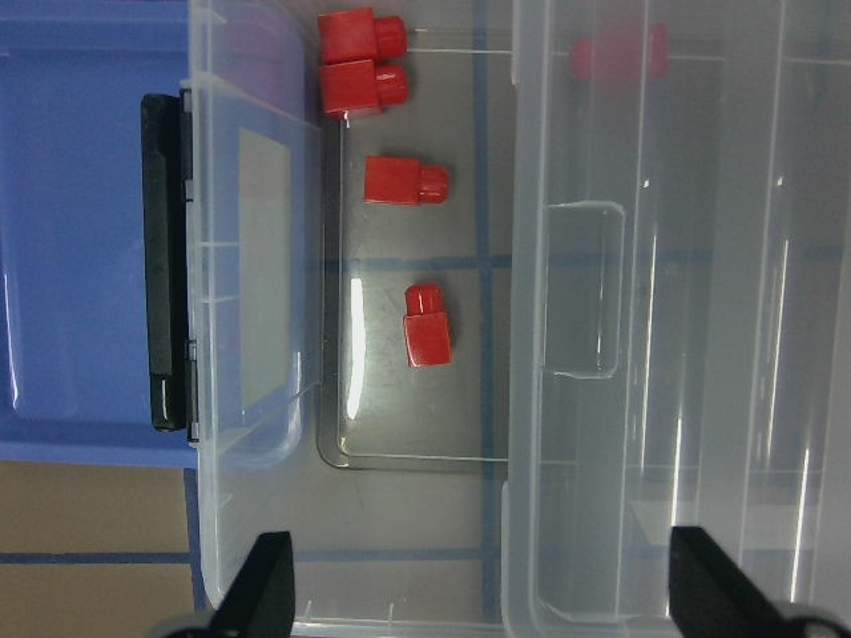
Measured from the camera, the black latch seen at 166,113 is 12.2 inches away.
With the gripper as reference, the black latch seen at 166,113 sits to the left.
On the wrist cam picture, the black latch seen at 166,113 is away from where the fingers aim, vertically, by 5.7 inches up.
